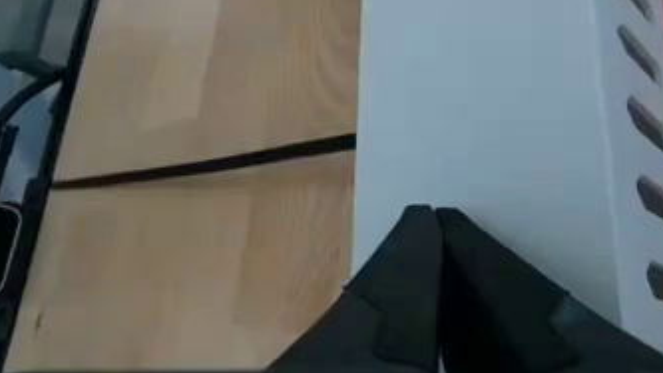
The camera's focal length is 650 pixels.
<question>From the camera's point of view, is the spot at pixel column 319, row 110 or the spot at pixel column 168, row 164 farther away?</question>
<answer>the spot at pixel column 168, row 164</answer>
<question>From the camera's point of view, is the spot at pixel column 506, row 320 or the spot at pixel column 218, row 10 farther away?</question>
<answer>the spot at pixel column 218, row 10</answer>
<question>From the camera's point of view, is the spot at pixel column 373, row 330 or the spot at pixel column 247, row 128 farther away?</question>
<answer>the spot at pixel column 247, row 128</answer>
